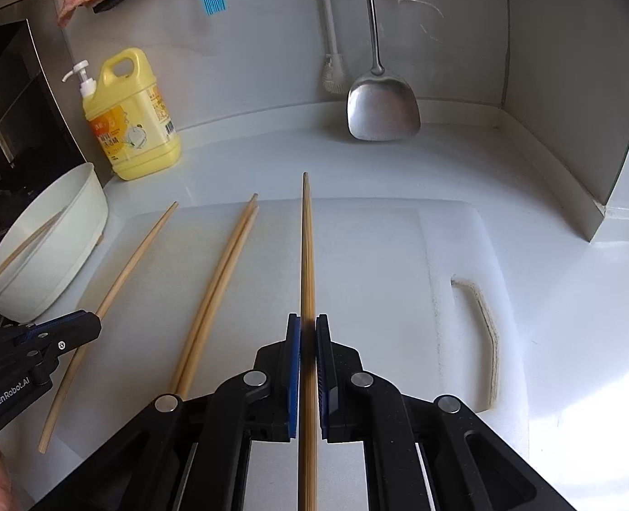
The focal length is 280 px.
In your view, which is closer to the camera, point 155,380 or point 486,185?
point 155,380

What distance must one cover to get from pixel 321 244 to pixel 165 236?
0.165 m

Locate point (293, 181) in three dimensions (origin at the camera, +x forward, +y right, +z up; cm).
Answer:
(30.4, -2.4, 8.2)

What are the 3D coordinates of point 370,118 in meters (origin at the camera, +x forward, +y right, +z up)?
(0.319, 0.072, 0.173)

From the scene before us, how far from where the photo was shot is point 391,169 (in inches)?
11.68

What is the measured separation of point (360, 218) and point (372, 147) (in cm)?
15.3

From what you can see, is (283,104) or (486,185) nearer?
(486,185)

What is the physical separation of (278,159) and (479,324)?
29.7 centimetres

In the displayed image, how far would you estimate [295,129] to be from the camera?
16.09 inches

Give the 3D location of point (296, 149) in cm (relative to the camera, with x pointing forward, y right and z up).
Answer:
(36.0, -2.4, 14.4)

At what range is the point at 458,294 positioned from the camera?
0.175 m

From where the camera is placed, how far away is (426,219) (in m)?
0.225

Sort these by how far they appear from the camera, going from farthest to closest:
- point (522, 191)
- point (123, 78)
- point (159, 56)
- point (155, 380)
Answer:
point (159, 56) > point (123, 78) > point (522, 191) > point (155, 380)

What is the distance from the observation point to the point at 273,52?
1.084 feet

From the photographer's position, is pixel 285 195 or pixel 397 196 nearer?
pixel 397 196

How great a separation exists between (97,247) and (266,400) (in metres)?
0.366

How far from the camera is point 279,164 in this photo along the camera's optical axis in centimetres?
33.9

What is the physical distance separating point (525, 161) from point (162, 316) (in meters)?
0.462

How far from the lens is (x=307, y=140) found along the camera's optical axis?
376 mm

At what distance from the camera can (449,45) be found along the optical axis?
290 millimetres

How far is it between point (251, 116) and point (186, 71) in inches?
5.53

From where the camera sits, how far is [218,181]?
1.100ft

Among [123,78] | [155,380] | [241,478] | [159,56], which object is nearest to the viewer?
[241,478]
